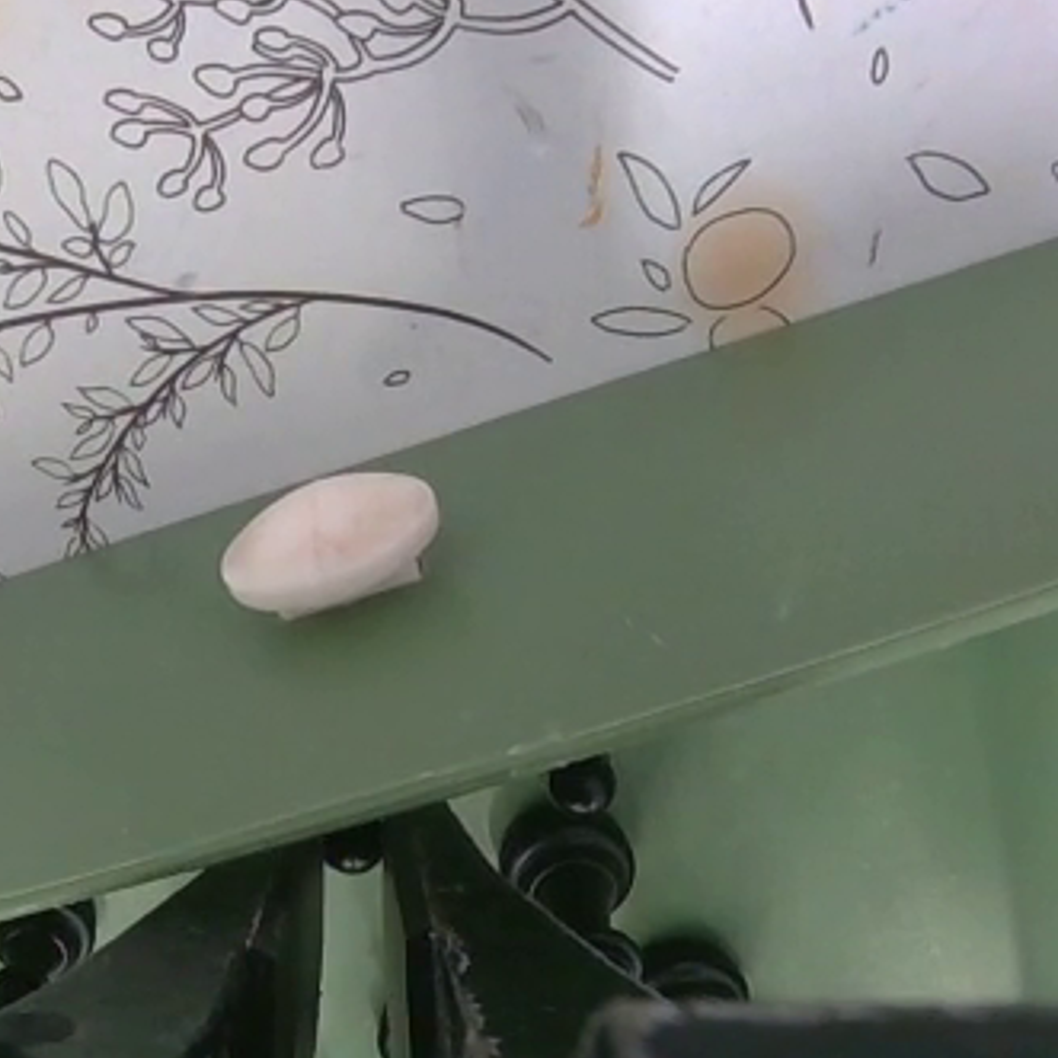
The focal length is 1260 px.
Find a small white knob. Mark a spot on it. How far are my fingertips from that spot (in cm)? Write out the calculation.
Where the fingertips would meet: at (346, 809), depth ≈ 14.9 cm
Small white knob: at (343, 538), depth ≈ 11.3 cm
Forward = object depth - fingertip depth = 11.3 - 14.9 = -3.6 cm
Right of the fingertips ≈ 0.0 cm
Down from the fingertips ≈ -2.9 cm
Total distance = √(forward² + right² + down²) = √((-3.6)² + 0.0² + (-2.9)²) = 4.6 cm
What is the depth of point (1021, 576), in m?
0.089
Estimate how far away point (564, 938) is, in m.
0.094
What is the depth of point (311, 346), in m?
0.146
